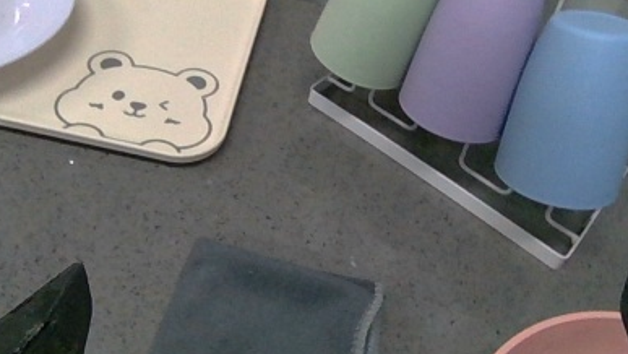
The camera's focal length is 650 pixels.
Which way must you shift to be aligned with the green cup located at (382, 2): left or right? Return JSON.
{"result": "right"}
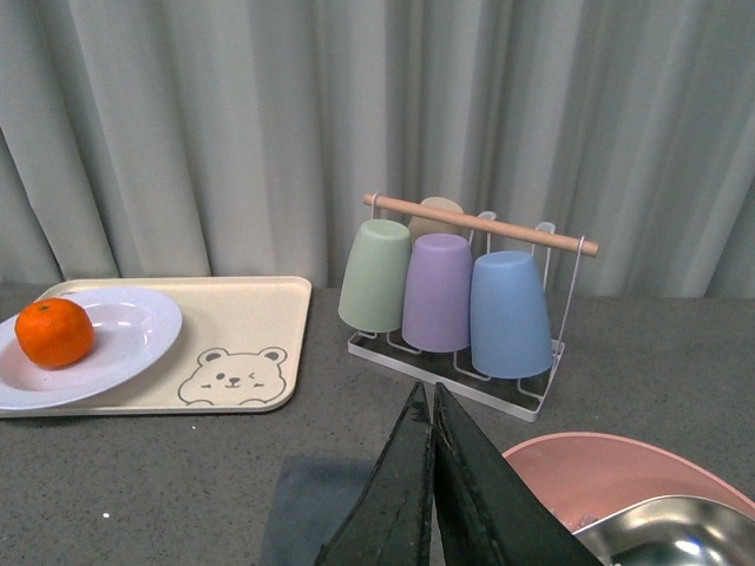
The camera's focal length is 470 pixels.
Which way must you shift to be aligned with the green cup located at (371, 307): left or right? Return JSON.
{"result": "left"}
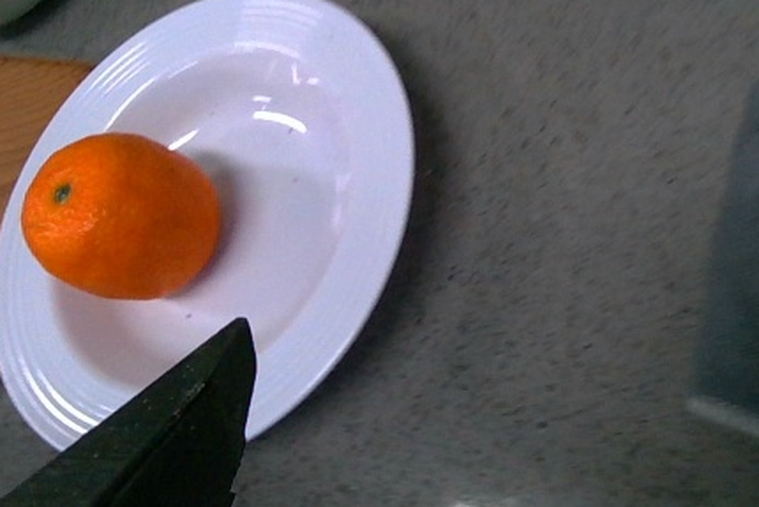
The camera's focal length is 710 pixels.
Which way must you shift to be aligned with the plate located at (267, 83): left or right? Return JSON.
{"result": "left"}
